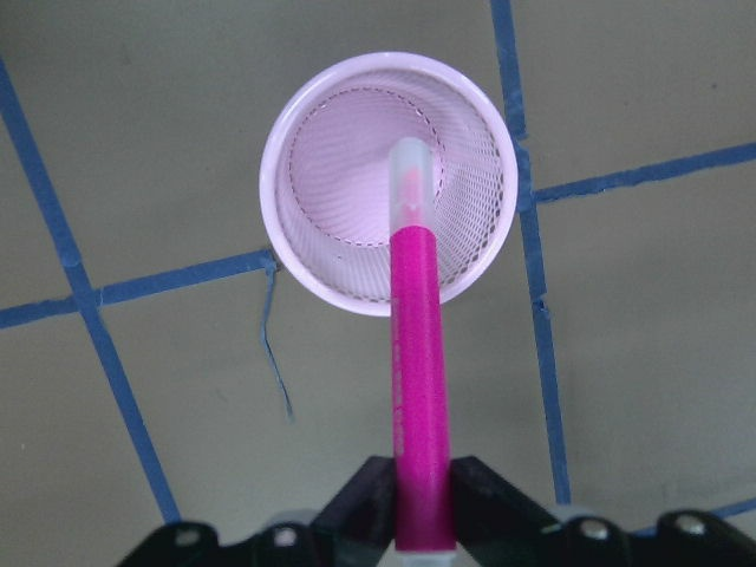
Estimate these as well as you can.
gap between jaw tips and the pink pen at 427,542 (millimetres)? 22
